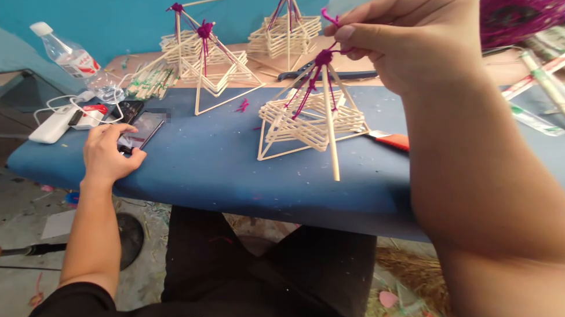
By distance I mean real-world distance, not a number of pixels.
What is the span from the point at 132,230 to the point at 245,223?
26.90 inches

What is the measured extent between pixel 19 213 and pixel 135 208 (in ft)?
3.664

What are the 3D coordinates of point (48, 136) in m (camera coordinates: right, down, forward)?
(-0.553, -0.068, 0.286)

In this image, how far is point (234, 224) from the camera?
40.78 inches

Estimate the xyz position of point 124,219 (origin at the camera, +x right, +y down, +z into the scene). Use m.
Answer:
(-0.936, 0.521, 0.914)

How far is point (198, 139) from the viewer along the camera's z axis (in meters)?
0.344

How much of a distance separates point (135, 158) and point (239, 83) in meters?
0.355

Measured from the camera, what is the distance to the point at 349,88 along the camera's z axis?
46.0 centimetres

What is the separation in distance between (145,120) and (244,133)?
0.419m

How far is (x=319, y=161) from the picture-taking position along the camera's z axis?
33.7 centimetres

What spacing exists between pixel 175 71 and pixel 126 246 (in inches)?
47.59

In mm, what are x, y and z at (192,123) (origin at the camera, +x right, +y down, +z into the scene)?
(-187, -100, 365)

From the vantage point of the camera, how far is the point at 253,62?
512 millimetres

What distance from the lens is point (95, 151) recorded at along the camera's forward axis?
0.732 ft

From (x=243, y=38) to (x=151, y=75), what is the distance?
0.329 meters

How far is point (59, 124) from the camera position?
0.302 metres

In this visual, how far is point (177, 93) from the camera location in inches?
16.35

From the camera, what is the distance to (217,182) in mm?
304
